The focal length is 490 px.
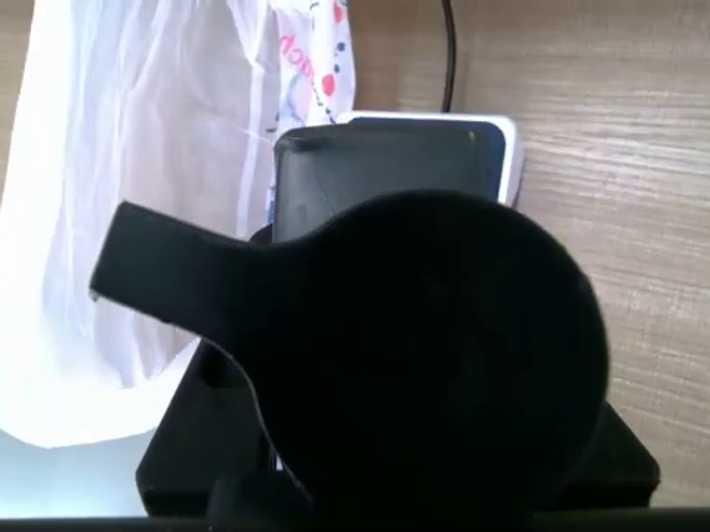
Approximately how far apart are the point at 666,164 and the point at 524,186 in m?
0.072

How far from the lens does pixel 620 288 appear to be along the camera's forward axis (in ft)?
0.906

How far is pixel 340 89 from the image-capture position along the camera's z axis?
0.281 meters

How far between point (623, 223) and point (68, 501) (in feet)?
5.249

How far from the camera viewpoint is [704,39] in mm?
272

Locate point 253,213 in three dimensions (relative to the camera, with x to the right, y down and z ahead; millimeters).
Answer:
(-76, -40, 357)

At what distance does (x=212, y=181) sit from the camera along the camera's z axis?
0.370 m

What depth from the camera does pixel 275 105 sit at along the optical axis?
1.177ft

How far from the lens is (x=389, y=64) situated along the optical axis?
0.331m

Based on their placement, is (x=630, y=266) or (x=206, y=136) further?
(x=206, y=136)

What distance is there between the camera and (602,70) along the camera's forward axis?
0.286 m

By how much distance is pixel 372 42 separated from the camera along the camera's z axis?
13.24 inches

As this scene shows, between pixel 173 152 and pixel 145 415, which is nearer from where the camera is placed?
pixel 145 415

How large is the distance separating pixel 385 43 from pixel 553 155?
0.450ft

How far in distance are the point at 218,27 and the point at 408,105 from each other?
0.169 meters

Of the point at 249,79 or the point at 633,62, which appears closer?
the point at 633,62

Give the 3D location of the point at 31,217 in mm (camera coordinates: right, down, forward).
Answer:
(-183, -27, 258)

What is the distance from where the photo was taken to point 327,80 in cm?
27.9

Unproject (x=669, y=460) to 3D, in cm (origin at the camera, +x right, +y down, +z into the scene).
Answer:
(16.3, 10.2, 26.4)

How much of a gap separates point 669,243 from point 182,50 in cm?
35.2
